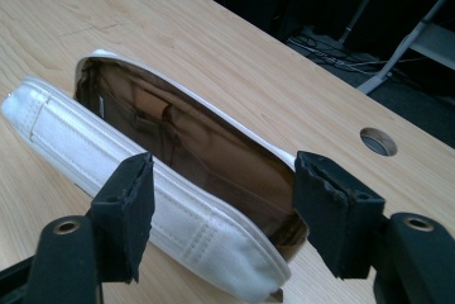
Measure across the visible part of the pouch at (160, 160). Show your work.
True size ≈ 19.5 cm
Edges: (33, 77), (298, 250)
Size in the image = √((298 - 33)² + (250 - 77)²) = 316 px
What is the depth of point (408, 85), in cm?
186.7
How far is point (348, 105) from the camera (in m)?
0.394
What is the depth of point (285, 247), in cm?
17.4
